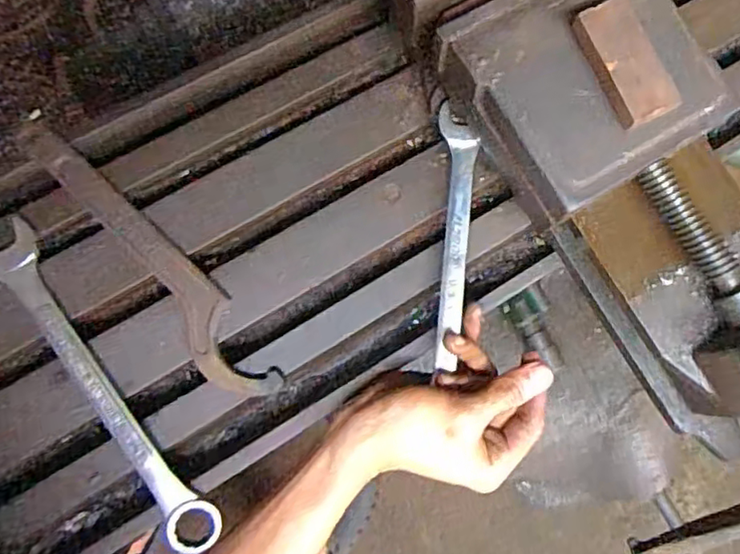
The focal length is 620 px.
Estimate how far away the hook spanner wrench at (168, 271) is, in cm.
42.3
